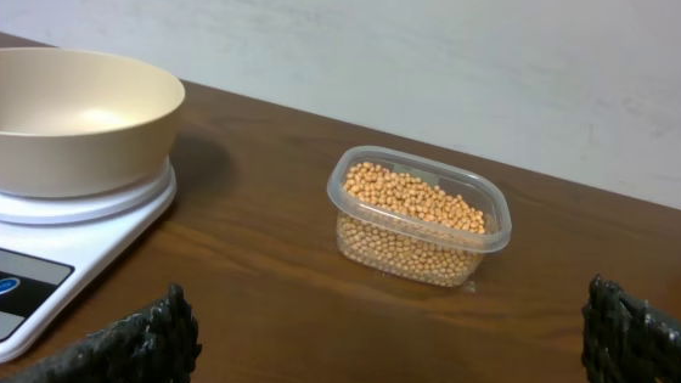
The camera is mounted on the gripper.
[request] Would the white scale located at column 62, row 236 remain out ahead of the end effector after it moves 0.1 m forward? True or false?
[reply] true
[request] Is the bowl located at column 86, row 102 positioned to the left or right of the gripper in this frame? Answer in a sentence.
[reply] From the hand's current position, the bowl located at column 86, row 102 is to the left.
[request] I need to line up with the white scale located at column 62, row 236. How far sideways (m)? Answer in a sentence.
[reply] To line the gripper up with the white scale located at column 62, row 236, it needs to move 0.228 m left.
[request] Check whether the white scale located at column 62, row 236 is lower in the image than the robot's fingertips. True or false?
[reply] False.
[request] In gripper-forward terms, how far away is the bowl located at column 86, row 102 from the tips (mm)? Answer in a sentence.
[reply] The approach-axis offset between the TCP and the bowl located at column 86, row 102 is 285 mm.
